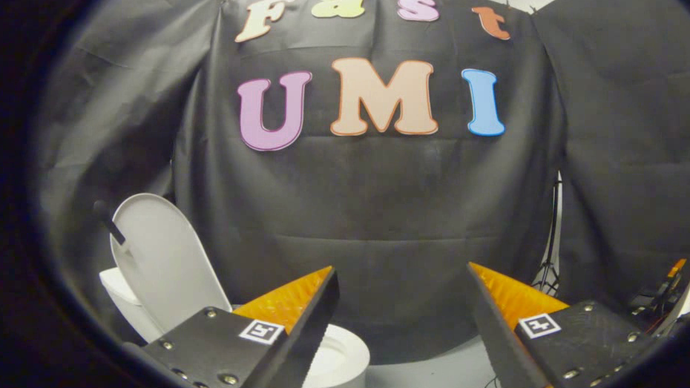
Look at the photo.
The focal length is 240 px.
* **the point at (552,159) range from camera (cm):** 71.7
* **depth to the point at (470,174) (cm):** 75.0
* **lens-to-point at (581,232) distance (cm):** 60.2
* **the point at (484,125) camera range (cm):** 73.6
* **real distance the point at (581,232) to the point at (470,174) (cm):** 56.4
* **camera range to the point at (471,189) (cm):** 74.4
